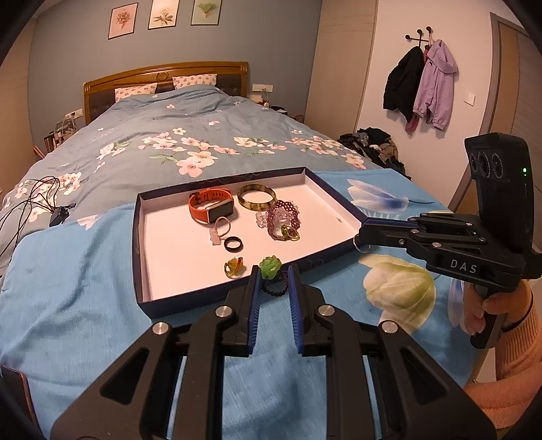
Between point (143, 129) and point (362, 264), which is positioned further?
point (143, 129)

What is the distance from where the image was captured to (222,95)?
1.584 meters

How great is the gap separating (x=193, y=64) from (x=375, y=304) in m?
2.292

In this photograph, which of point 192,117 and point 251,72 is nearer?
point 192,117

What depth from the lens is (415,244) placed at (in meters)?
0.127

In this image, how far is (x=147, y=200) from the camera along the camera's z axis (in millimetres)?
269

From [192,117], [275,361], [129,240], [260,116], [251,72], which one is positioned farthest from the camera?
[251,72]

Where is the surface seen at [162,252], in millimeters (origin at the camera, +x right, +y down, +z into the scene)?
(-133, 41, 222)

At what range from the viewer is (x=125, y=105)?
1.243 m

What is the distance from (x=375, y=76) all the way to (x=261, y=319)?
6.934 ft

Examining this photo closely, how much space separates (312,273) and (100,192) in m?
0.505

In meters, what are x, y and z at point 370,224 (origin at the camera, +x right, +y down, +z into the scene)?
(0.082, 0.006, 0.163)

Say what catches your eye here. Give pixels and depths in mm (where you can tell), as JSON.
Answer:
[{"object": "dark blue tray", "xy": [197, 300], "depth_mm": 169}, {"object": "green flower", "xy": [270, 266], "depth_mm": 127}, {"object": "wooden headboard", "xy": [163, 74], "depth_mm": 1457}, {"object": "horn bangle", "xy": [256, 197]}, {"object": "amber ring", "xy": [234, 266]}, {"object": "orange watch", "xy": [212, 208], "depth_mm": 260}]

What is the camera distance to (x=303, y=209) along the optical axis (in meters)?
0.325

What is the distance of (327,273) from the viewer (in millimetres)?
232

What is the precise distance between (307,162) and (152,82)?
6.114 ft

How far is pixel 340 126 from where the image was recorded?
204.0 cm

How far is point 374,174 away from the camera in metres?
0.492
